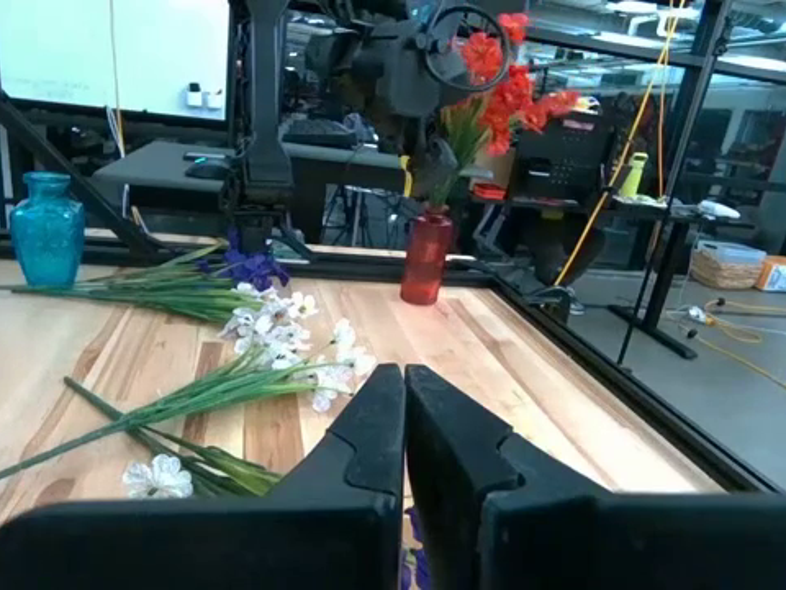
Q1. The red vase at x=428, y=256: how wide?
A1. About 5.1 centimetres across.

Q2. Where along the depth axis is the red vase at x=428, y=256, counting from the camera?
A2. 68.7 centimetres.

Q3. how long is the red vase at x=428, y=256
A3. Maybe 12.6 centimetres.

